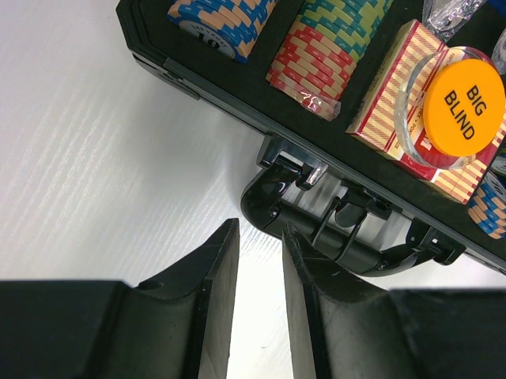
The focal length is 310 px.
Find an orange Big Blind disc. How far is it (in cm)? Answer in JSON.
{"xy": [464, 100], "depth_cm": 15.4}
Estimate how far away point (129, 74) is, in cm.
18.2
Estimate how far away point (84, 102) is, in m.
0.18
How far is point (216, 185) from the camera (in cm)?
20.7
